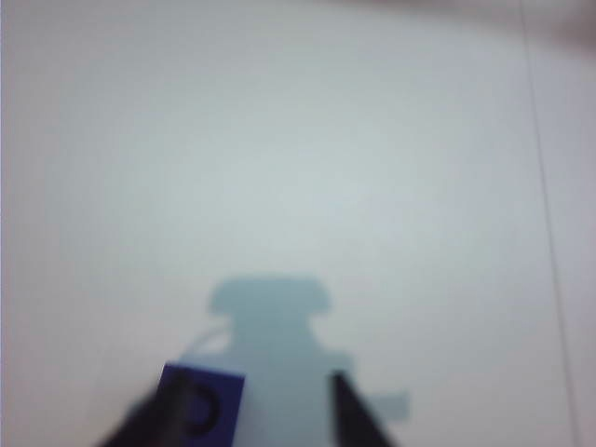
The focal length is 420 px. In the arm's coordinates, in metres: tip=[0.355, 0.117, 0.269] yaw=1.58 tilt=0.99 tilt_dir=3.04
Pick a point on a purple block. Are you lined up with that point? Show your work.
Purple block: at (214, 409)
Spot straight below the gripper: (242, 404)
Error right in the picture ≈ -0.017 m
Error up in the picture ≈ -0.003 m
Picture right, in the arm's axes = (cos(yaw), sin(yaw)) = (cos(1.58), sin(1.58)) = (-0.009, 1.000)
Picture up, in the arm's axes = (-sin(yaw), cos(yaw)) = (-1.000, -0.009)
Move = error right × picture right + error up × picture up = -0.017 × (-0.009, 1.000) + (-0.003) × (-1.000, -0.009) = (0.003, -0.017) m
New position = tip + move = (0.355, 0.117) + (0.003, -0.017) = (0.358, 0.100) m
Length of the move = √(0.003² + (-0.017)²) = 0.017 m
Lined up (within 0.02 m)? 0.017 < 0.02, so yes
